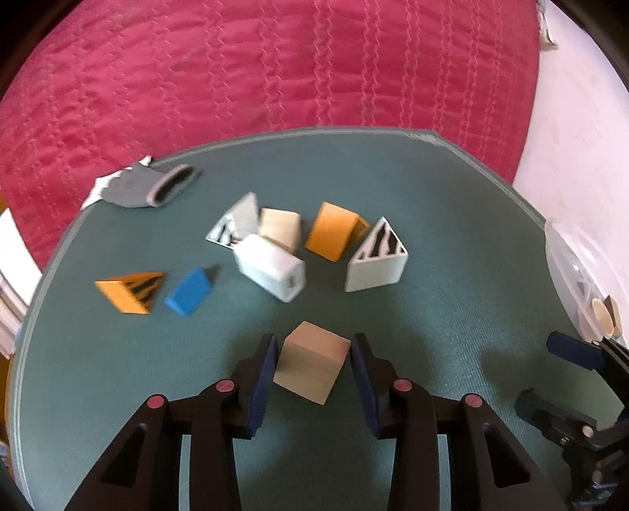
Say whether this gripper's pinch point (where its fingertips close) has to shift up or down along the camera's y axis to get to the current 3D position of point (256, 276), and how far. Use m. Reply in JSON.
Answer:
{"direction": "up", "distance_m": 0.035}

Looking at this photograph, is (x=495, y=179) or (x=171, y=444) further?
(x=495, y=179)

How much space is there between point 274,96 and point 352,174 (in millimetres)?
261

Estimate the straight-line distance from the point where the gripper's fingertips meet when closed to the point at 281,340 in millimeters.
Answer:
26

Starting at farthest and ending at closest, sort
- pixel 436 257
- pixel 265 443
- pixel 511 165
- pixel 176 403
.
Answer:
pixel 511 165 → pixel 436 257 → pixel 265 443 → pixel 176 403

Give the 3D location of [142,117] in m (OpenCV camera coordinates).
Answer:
(-0.334, -0.306, 0.299)

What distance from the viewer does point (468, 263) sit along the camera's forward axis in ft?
0.617

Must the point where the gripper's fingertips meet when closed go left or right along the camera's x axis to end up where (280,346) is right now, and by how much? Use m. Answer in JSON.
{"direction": "left", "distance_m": 0.021}

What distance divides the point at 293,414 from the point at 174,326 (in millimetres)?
102

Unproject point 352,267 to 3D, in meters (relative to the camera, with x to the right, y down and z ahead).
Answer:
(0.022, -0.005, 0.148)

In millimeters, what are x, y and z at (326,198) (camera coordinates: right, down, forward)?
(11, -82, 246)

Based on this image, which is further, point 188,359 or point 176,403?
point 188,359

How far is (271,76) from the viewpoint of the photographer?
0.334 metres

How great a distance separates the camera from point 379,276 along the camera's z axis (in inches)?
6.40

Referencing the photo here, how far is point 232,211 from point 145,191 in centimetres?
18.8

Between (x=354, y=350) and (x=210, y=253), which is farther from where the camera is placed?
(x=210, y=253)

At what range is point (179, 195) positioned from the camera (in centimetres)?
26.2

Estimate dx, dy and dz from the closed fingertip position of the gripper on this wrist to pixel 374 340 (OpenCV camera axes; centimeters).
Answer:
(3.6, 0.5, 1.4)

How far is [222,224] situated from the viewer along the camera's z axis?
17.8 cm

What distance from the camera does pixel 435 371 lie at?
5.07 inches

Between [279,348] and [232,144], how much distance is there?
388 mm

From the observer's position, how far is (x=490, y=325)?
147 mm

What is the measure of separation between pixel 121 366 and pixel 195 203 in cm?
19.3

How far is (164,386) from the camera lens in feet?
0.393

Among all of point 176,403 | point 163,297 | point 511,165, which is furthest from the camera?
point 511,165

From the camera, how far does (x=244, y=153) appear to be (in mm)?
338

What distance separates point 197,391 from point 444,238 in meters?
0.237
